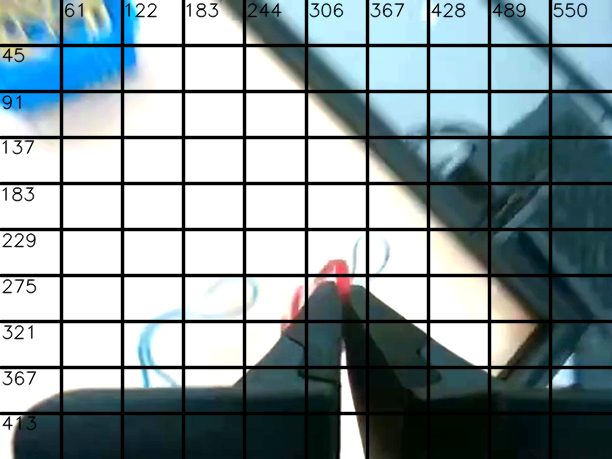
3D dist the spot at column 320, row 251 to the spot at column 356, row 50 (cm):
18.9
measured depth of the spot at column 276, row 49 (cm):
31.2
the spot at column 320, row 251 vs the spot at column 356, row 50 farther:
spot at column 356, row 50
